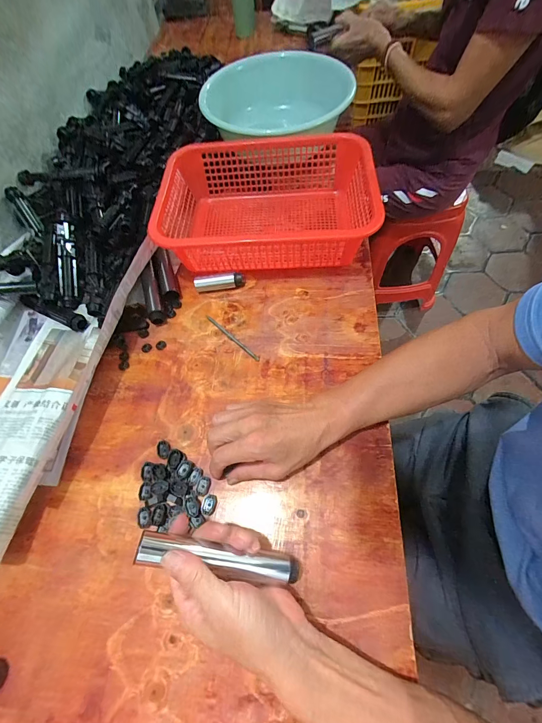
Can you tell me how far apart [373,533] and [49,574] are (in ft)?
1.161

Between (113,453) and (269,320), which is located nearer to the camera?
(113,453)

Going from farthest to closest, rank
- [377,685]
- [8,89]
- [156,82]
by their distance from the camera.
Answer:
[156,82] → [8,89] → [377,685]

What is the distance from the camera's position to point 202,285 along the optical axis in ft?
1.606

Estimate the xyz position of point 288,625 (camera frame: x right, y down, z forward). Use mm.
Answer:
(14, 216, 254)

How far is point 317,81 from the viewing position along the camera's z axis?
55.8 cm

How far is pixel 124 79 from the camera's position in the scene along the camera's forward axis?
73.0 cm

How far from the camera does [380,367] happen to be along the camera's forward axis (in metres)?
0.368

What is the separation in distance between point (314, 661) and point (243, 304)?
413 millimetres

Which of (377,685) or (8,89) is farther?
(8,89)

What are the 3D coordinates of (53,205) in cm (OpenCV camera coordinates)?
(-37.8, -27.0, 53.7)

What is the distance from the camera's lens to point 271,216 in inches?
22.45

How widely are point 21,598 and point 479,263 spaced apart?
5.230ft

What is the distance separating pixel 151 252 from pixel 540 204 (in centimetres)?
165.8

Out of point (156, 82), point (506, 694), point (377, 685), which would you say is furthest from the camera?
point (156, 82)

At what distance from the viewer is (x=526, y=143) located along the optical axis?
1.369 m

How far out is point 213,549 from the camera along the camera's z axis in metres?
0.286

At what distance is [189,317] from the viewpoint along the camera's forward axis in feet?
1.586

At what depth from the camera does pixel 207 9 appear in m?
0.810

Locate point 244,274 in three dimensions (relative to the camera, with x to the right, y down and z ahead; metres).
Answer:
(-0.043, -0.141, 0.504)

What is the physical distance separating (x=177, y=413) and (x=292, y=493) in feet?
0.589

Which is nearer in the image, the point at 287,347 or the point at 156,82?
the point at 287,347

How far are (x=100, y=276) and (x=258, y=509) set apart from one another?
0.416 m
